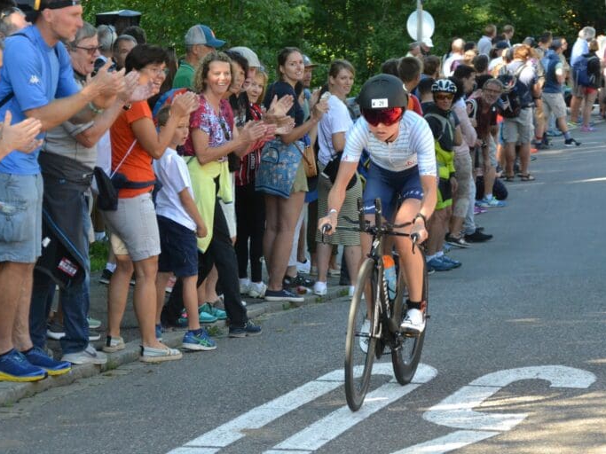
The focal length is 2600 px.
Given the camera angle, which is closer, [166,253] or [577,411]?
[577,411]

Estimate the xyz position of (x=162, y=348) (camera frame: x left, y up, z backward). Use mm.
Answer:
(979, -852, -18167)

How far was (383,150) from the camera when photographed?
16659 mm

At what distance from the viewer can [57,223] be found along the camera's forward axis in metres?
16.7

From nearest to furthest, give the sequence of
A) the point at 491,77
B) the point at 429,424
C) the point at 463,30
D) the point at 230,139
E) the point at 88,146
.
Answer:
1. the point at 429,424
2. the point at 88,146
3. the point at 230,139
4. the point at 491,77
5. the point at 463,30

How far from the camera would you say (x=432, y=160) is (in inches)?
630

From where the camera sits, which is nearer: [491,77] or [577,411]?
[577,411]

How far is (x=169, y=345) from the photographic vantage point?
1931cm

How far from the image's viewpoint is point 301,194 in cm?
2348

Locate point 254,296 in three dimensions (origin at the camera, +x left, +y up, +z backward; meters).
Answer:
(0.44, -0.63, -23.56)

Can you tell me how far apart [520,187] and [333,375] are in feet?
82.9

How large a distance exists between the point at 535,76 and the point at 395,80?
28915 mm

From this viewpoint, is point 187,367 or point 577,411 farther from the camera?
point 187,367

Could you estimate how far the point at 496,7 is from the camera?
76594 millimetres

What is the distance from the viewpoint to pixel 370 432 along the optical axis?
540 inches

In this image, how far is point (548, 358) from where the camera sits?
57.2ft

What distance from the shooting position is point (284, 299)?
76.2 ft

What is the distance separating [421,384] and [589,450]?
3.43 metres

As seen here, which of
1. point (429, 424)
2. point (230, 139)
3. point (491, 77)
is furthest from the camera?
point (491, 77)

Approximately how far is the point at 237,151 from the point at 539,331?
3.32 m

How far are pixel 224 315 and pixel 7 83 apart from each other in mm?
6052

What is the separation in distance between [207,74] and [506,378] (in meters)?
4.58

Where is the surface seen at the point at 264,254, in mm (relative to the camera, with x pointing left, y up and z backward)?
(348, -255, -23764)
